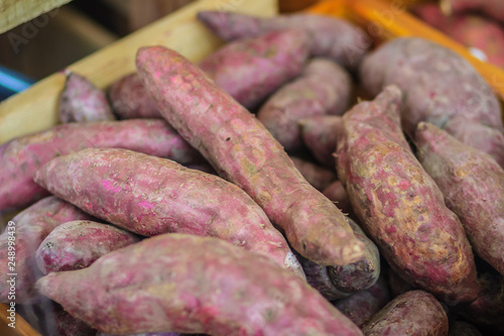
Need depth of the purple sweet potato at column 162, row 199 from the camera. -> 42.1 centimeters
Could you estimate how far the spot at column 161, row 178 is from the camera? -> 43.0 centimeters
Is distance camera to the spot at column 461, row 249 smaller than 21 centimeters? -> nope
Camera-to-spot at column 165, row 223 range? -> 42.1 centimeters
